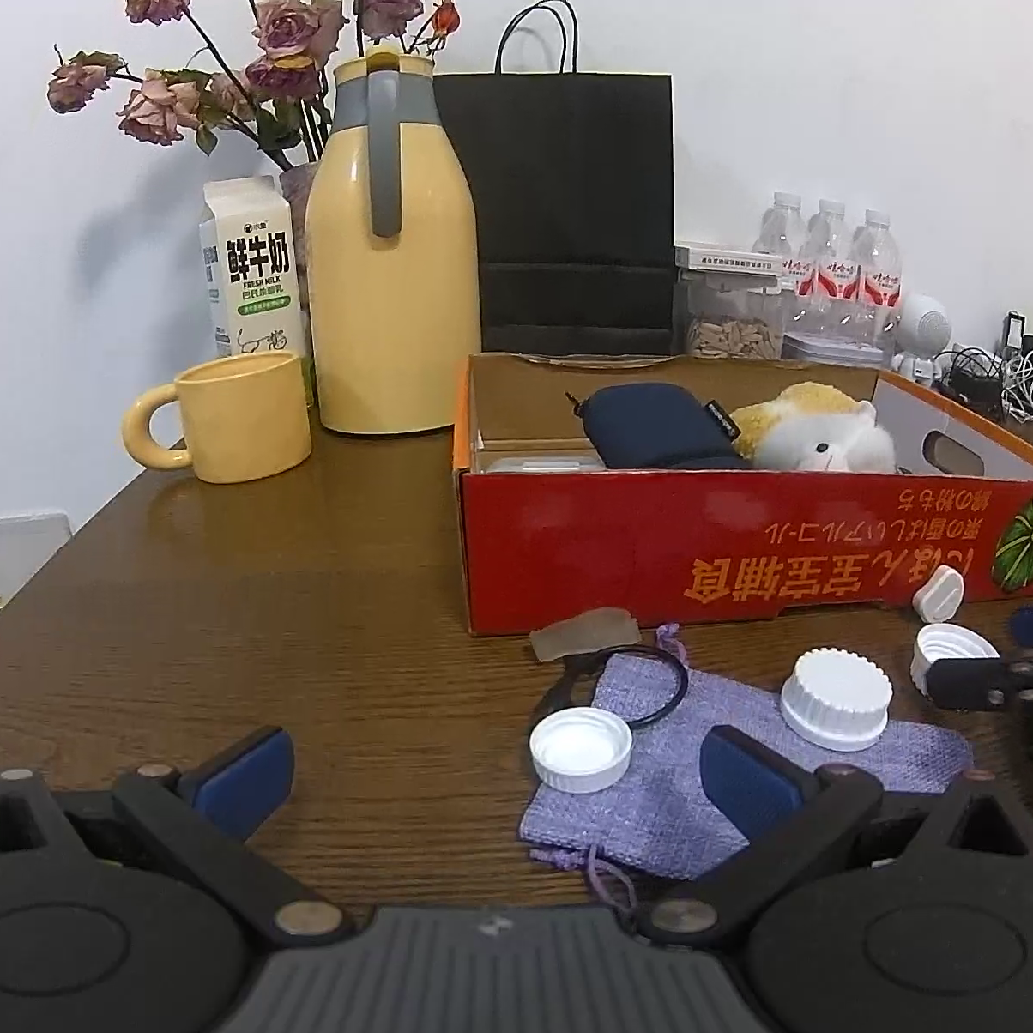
> Where would the red cardboard box at pixel [758, 550] land, top or bottom, once the image is given a quarter-turn counterclockwise?
top
> If the arm swaps the places of the ridged cap at pixel [837, 699] and the yellow jug, which way does the ridged cap at pixel [837, 699] travel in the image, right or left?
left
> A lid slides in horizontally and hides the yellow jug only after hiding the purple cloth pouch. From which side of the image does it enter: right or left?
right
> Would you advise leaving a smaller empty area for the small white cap at pixel [580, 748] than for the yellow jug on a desk?
yes
> Should the operator aim the camera further right or left to frame the milk carton at pixel [249, 275] in the middle?
left
> To slide the yellow mug toward the purple cloth pouch, which way do I push it, left or right, from the camera's view?
right
